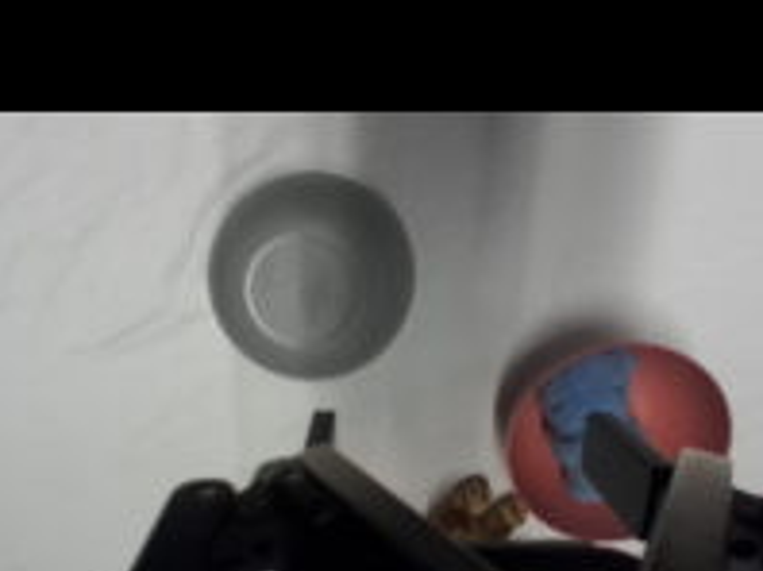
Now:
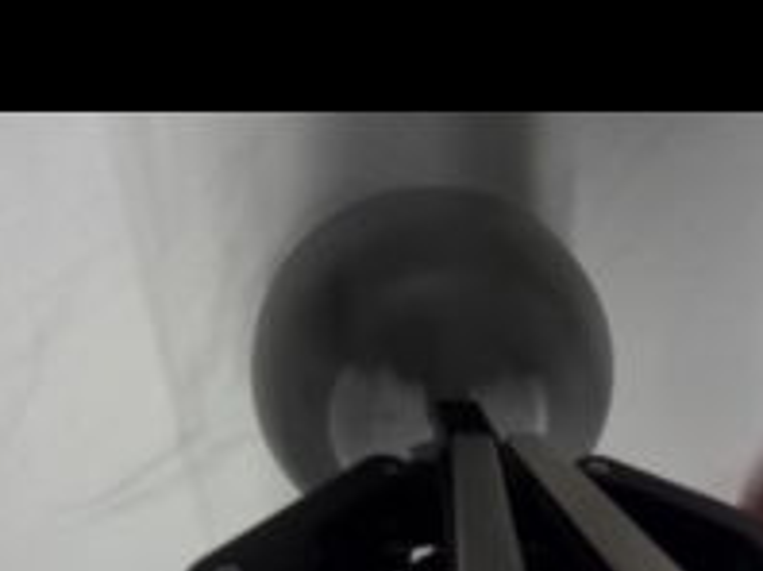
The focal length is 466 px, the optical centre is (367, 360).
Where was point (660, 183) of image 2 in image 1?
[447, 190]
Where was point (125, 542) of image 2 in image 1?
[115, 375]
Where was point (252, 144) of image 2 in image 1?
[225, 137]
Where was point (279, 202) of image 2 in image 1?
[237, 171]
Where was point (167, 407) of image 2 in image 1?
[155, 287]
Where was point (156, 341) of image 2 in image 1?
[154, 244]
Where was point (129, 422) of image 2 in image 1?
[130, 294]
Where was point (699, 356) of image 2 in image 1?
[469, 294]
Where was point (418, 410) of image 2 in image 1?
[290, 282]
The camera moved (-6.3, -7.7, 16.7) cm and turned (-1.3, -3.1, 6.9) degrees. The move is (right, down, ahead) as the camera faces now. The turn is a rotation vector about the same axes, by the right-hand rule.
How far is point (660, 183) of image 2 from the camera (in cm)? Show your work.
In image 1: (447, 190)
Lens distortion: small
Without the rotation = (447, 190) rotated by (1.3, 3.1, -6.9) degrees = (452, 166)
Shift in x = 452 − 660 = -208 px
Pixels from centre = 452 − 367 = 85 px
Depth = (focal length × move right − pixels from centre × move ahead) ÷ shift = (466 × (-6.3) − 85 × 16.7) ÷ (-208) = (-2935.8 − 1419.5) ÷ (-208) = -4355.3 ÷ (-208) = 20.9 cm
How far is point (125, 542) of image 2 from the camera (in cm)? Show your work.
In image 1: (115, 375)
Lens distortion: small
Without the rotation = (115, 375) rotated by (1.3, 3.1, -6.9) degrees = (150, 392)
Shift in y = 392 − 542 = -150 px
Pixels from centre = 392 − 360 = 32 px
Depth = (focal length × move down − pixels from centre × move ahead) ÷ shift = (466 × (-7.7) − 32 × 16.7) ÷ (-150) = (-3588.2 − 534.4) ÷ (-150) = -4122.6 ÷ (-150) = 27.5 cm
